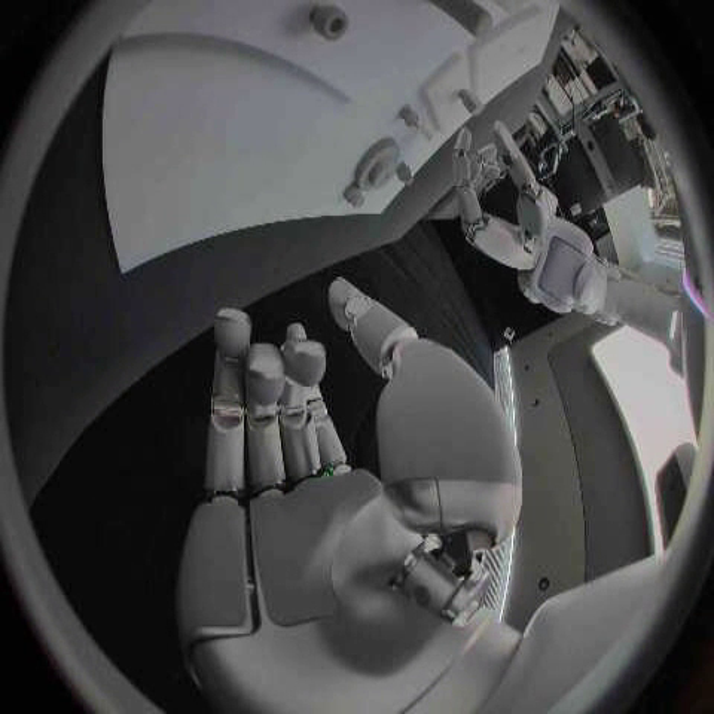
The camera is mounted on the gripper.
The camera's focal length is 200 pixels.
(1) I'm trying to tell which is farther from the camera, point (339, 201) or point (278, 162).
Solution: point (339, 201)
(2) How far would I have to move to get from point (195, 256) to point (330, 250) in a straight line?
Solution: 26.9 centimeters
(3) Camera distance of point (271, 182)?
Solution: 12.7 centimeters
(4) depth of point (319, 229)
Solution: 26.3 centimeters
